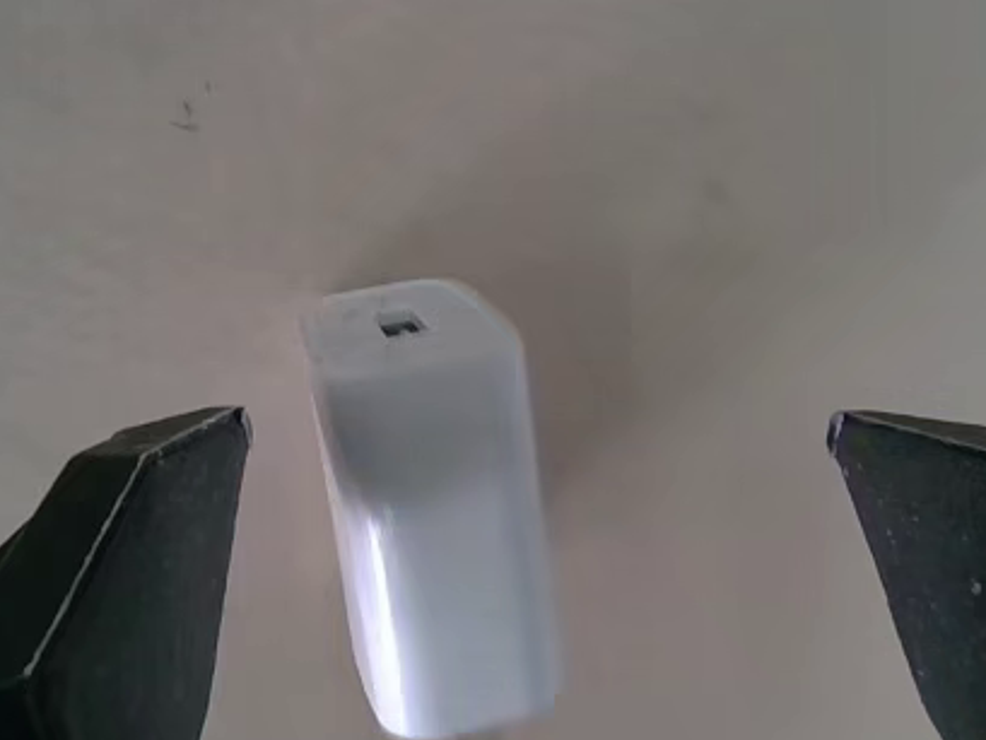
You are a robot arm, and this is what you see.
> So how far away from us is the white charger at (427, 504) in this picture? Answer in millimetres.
104mm
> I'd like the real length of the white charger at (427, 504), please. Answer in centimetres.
6cm
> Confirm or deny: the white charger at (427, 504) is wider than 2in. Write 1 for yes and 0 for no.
0
